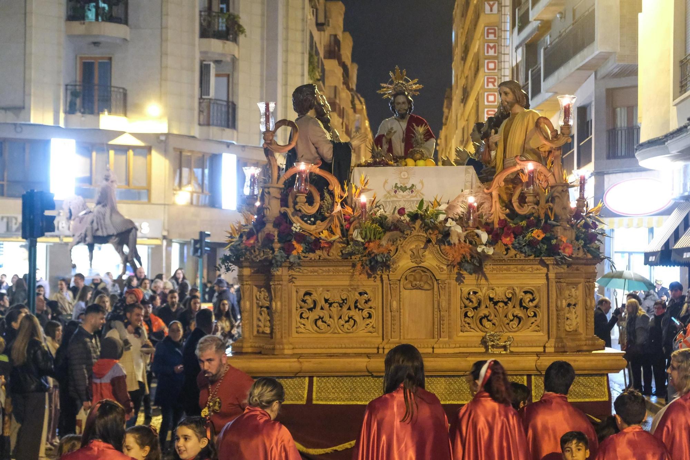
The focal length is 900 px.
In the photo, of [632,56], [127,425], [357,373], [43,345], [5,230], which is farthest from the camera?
[5,230]

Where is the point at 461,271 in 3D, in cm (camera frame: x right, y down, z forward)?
(109, 39, 846)

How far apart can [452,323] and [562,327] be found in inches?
41.0

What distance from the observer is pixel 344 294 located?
855 centimetres

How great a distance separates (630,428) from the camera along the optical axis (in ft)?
18.5

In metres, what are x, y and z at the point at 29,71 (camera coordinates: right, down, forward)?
(-10.68, -5.37, 30.38)

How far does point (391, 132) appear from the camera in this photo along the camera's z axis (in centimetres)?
1045

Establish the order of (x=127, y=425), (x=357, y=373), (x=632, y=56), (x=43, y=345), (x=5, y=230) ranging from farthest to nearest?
(x=5, y=230) → (x=632, y=56) → (x=127, y=425) → (x=43, y=345) → (x=357, y=373)

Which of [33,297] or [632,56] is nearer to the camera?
[33,297]

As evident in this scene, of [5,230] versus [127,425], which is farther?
[5,230]

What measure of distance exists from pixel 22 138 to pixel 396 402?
27603 millimetres

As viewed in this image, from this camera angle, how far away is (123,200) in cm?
3197

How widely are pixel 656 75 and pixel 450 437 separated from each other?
15112 mm

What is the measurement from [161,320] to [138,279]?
24.9 feet

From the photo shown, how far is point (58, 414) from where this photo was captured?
12.1 m

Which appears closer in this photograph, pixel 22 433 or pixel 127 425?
pixel 22 433

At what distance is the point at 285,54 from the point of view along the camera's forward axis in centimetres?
3850

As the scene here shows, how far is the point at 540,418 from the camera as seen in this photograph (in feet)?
21.6

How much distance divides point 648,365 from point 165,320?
831 centimetres

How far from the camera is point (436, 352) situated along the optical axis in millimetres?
8406

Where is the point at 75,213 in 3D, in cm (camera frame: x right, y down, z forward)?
(-734, -46, 2447)

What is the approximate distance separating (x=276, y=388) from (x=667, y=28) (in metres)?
15.7

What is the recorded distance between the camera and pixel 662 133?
1909 cm
